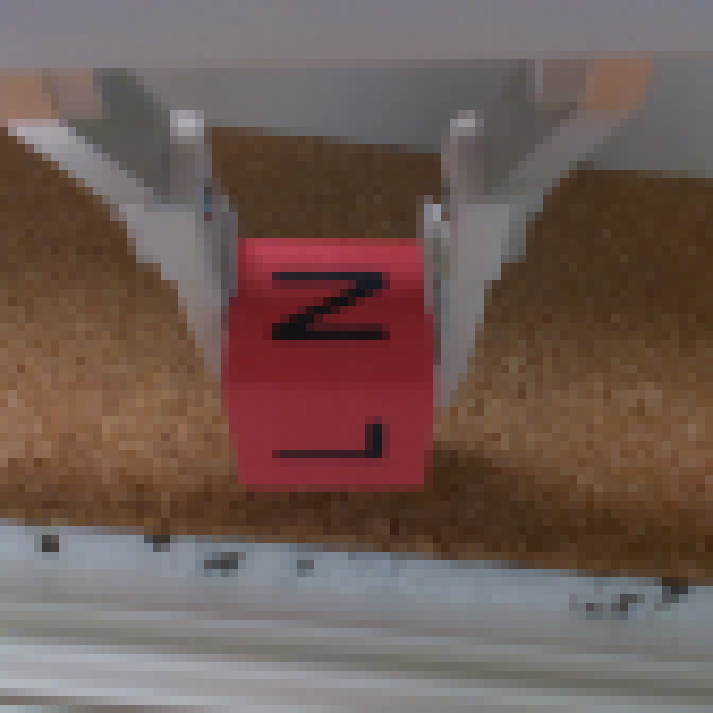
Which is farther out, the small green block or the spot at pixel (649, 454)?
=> I can't answer that: there isn't a small green block in the photo.
is there a pink block here
True or false?
=> True
Does the spot at pixel (649, 632) sit beyond the 14 in mark from the camera? True or false?
=> False
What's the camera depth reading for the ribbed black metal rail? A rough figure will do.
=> I don't see any ribbed black metal rail in this image.
